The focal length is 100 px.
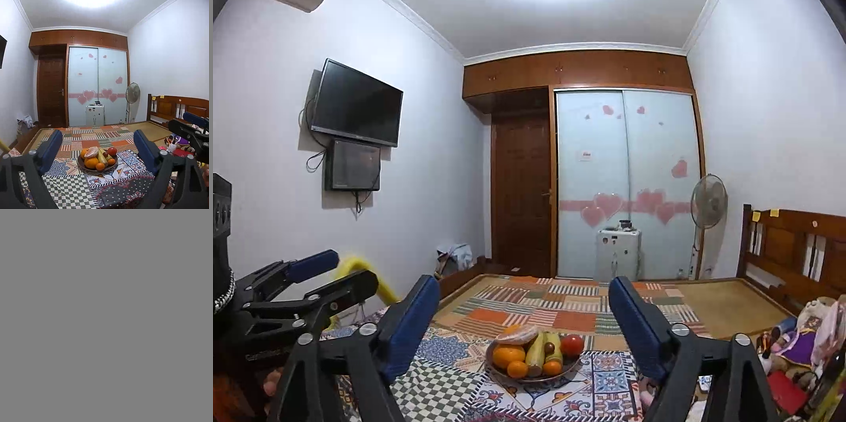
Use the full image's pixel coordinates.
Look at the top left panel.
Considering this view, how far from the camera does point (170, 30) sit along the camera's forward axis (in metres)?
1.09

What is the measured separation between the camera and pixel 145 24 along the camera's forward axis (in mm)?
1631

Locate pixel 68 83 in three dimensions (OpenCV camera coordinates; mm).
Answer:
(-802, -466, 2199)

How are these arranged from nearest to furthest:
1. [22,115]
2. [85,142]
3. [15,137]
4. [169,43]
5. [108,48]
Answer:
1. [85,142]
2. [169,43]
3. [15,137]
4. [22,115]
5. [108,48]

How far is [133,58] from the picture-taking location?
2308 millimetres

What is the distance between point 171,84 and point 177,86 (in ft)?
0.44

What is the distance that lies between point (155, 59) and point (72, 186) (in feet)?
6.64

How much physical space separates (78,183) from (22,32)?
8.397ft

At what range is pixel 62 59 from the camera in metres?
2.60

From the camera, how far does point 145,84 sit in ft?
6.52

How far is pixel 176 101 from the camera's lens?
1.25 meters

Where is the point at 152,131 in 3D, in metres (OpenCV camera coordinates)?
(0.683, 0.382, 1.351)

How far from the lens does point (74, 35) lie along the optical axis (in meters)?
2.05

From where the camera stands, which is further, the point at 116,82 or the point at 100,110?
the point at 116,82

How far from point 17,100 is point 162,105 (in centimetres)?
264.6

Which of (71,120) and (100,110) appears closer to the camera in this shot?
(100,110)

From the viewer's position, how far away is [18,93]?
1.57 meters
